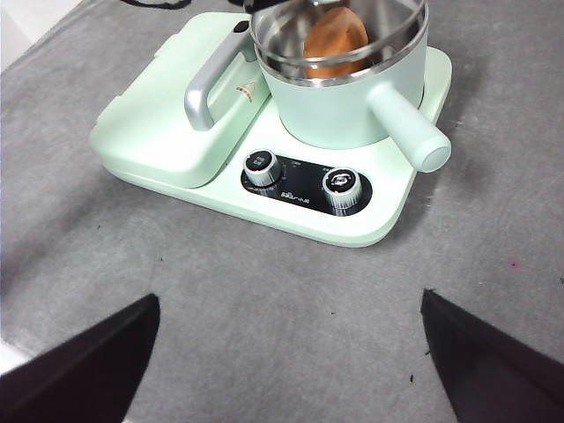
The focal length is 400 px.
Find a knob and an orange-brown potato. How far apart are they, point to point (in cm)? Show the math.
Knob: at (263, 169), depth ≈ 38.1 cm
Orange-brown potato: at (337, 34), depth ≈ 35.9 cm
Gap across the image ≈ 13.7 cm
Depth gap = 38.1 − 35.9 = 2.2 cm
Straight-line distance = √(gap across the image² + depth gap²) = √(13.7² + 2.2²) = 13.9 cm
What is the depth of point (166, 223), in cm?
46.8
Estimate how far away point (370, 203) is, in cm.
35.1
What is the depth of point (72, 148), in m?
0.592
